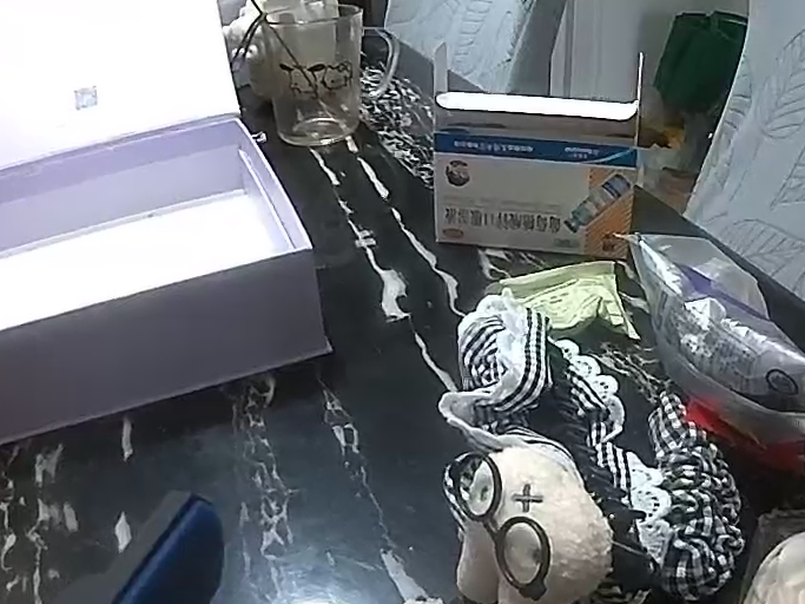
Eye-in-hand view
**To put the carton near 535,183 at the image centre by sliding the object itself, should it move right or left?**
Left.

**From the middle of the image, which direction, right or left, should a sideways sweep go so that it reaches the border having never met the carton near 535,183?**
Left.

